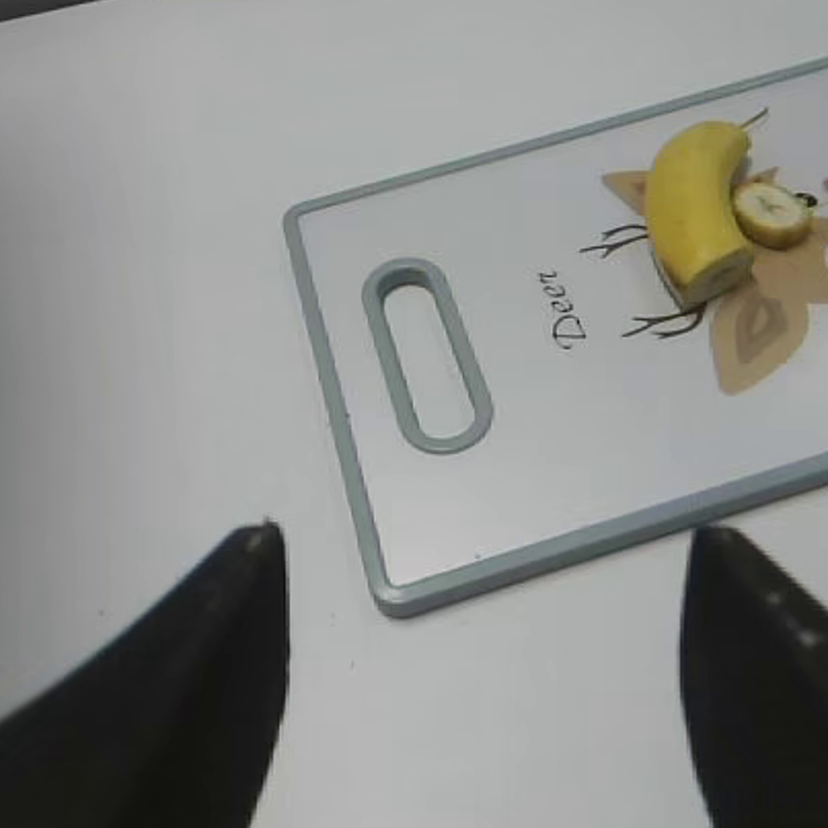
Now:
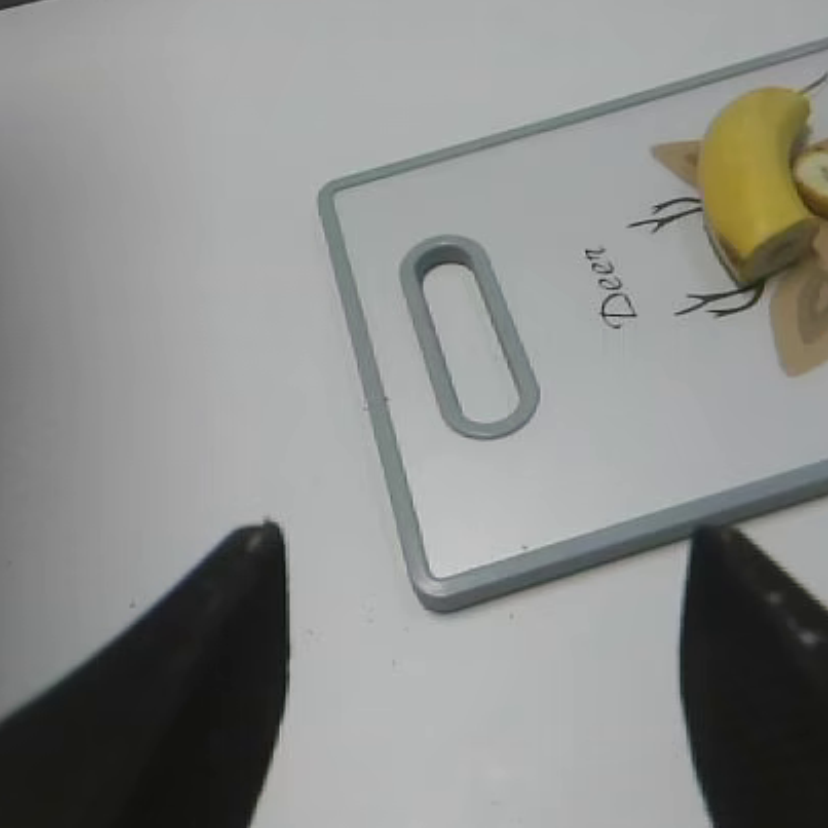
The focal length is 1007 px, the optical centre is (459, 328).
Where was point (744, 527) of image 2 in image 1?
[684, 536]
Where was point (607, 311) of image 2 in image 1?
[558, 332]
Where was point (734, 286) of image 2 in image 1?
[677, 309]
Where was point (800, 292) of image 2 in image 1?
[738, 316]
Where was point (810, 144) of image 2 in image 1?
[749, 176]
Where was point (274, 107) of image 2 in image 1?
[240, 131]
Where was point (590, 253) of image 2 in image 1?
[543, 277]
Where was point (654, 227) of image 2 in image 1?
[603, 252]
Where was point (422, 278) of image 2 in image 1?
[383, 299]
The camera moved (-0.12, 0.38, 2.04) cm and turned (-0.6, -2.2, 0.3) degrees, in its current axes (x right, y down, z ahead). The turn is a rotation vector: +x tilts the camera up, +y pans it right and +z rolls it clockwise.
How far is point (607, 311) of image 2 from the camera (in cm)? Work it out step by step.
Match in image 1: (558, 332)
Lens distortion: small
Corrected for the turn = (558, 332) rotated by (0.6, 2.2, -0.3) degrees = (597, 321)
Disparity in x = 597 - 607 = -10 px
Pixels from centre = 597 - 459 = 138 px
Depth = (focal length · move right - pixels from centre · move ahead) / disparity = (1007 · (-0.12) - 138 · 2.04) / (-10) = (-120.84 - 281.52) / (-10) = -402.36 / (-10) = 40.2 cm
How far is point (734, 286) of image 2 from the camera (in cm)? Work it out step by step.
Match in image 1: (677, 309)
Lens distortion: small
Corrected for the turn = (677, 309) rotated by (0.6, 2.2, -0.3) degrees = (718, 297)
Disparity in x = 718 - 734 = -16 px
Pixels from centre = 718 - 459 = 259 px
Depth = (focal length · move right - pixels from centre · move ahead) / disparity = (1007 · (-0.12) - 259 · 2.04) / (-16) = (-120.84 - 528.36) / (-16) = -649.2 / (-16) = 40.6 cm
